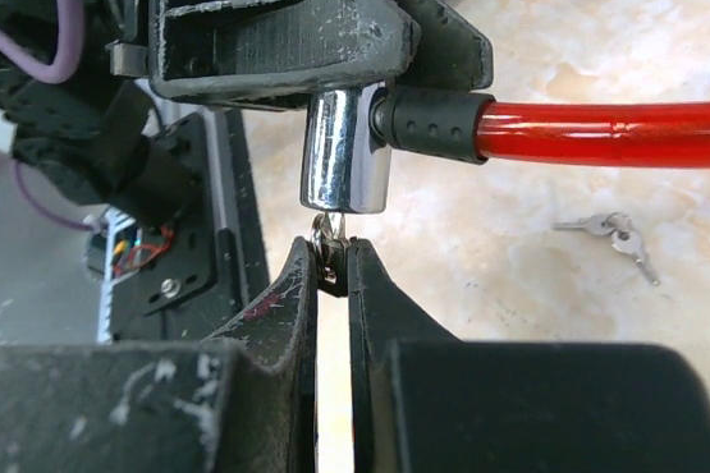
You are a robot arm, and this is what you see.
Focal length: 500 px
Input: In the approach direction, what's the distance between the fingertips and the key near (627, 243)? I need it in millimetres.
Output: 61 millimetres
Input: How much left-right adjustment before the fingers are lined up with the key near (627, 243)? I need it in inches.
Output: 5.8 inches to the right
